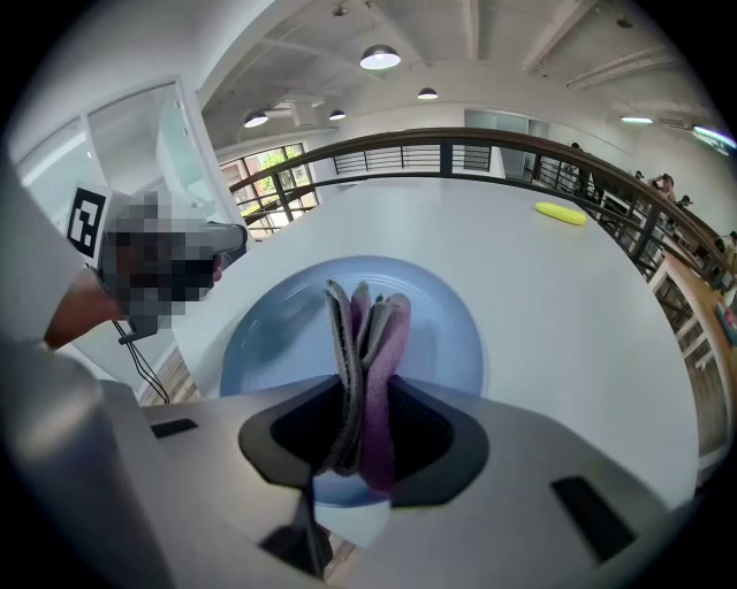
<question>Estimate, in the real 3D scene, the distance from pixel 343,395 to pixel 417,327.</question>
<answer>10.6 centimeters.</answer>
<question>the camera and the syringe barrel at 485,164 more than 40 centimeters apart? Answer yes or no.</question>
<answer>This photo doesn't show any syringe barrel.</answer>
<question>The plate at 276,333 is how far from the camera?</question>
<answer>19.5 centimeters.</answer>
